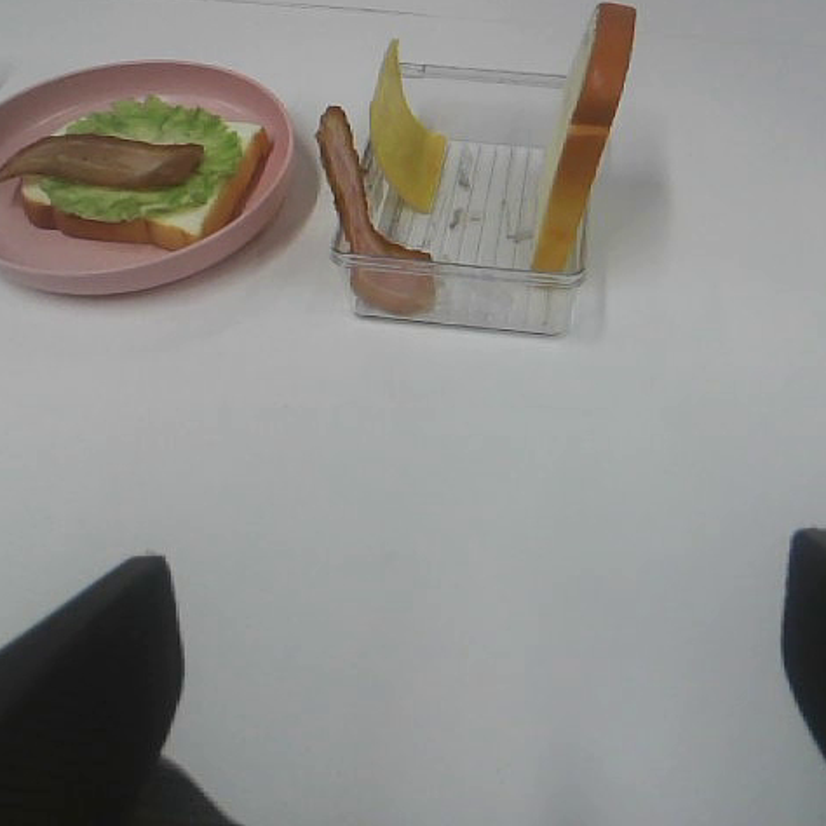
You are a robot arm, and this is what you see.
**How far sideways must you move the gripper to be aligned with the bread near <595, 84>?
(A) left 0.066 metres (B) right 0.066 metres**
B

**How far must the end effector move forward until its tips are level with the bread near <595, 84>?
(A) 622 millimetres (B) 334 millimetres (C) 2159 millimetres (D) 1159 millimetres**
B

